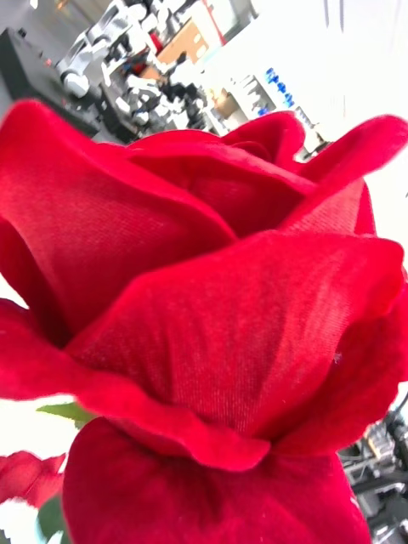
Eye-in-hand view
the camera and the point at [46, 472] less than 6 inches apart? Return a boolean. False
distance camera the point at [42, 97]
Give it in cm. 223.3 centimeters
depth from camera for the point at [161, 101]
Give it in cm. 351.4 centimeters
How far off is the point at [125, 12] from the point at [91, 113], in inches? 32.5 inches
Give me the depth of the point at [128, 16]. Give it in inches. 87.3 inches
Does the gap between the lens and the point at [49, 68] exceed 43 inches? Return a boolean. True
